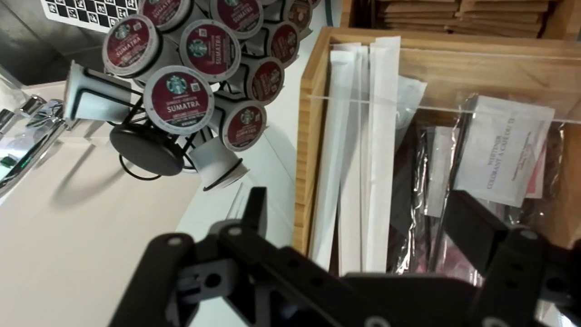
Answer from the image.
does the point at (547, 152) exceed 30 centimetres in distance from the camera Nope.
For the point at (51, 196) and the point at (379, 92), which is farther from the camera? The point at (51, 196).
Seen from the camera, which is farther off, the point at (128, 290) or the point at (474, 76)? The point at (474, 76).
